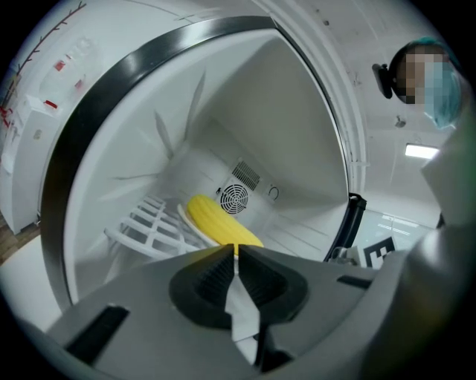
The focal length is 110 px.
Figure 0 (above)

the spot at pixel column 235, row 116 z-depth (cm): 20.3
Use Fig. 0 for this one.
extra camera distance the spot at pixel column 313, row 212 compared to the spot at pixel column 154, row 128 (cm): 23.4
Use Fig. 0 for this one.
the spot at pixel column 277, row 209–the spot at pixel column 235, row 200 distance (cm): 17.1
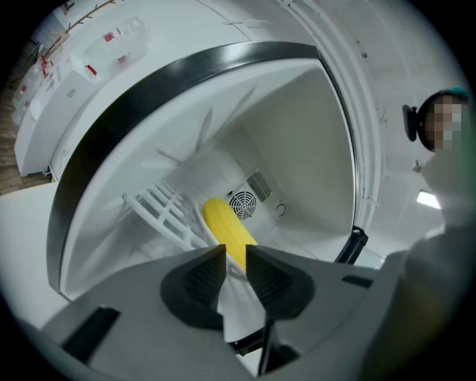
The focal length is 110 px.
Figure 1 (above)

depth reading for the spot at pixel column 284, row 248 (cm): 30.9
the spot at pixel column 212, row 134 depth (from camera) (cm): 15.3
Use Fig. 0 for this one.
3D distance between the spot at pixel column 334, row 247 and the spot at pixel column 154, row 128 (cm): 37.5
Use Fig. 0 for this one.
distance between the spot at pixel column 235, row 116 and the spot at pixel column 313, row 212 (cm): 32.2
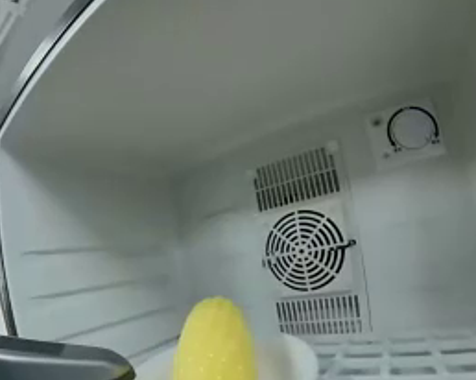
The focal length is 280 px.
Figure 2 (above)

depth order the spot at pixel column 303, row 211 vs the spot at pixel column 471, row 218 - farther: spot at pixel column 303, row 211
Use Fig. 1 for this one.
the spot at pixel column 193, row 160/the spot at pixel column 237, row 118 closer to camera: spot at pixel column 237, row 118
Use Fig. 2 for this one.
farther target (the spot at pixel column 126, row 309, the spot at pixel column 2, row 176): spot at pixel column 126, row 309
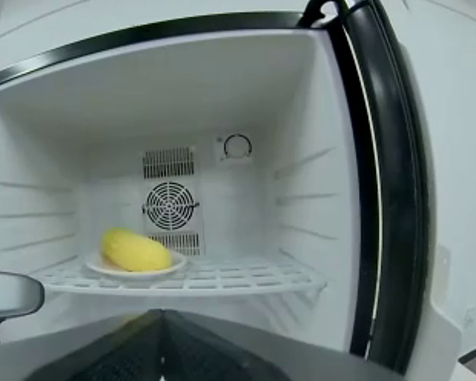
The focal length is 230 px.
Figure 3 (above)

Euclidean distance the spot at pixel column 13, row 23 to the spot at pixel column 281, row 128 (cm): 161.0
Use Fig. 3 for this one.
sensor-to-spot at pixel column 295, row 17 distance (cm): 20.0
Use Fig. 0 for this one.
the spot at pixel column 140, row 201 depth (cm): 13.4
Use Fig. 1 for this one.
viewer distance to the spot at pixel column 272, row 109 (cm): 16.5
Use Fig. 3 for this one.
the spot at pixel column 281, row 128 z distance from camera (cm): 32.9
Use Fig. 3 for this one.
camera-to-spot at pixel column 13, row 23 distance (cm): 74.0
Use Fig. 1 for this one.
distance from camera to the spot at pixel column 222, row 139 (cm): 24.9
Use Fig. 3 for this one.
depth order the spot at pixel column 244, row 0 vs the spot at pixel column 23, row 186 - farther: spot at pixel column 244, row 0
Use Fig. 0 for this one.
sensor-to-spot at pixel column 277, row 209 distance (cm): 37.7
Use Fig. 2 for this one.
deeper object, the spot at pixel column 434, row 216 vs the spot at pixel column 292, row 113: spot at pixel column 292, row 113
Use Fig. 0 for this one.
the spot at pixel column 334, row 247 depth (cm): 20.8
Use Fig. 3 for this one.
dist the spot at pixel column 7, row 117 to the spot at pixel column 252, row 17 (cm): 30.3
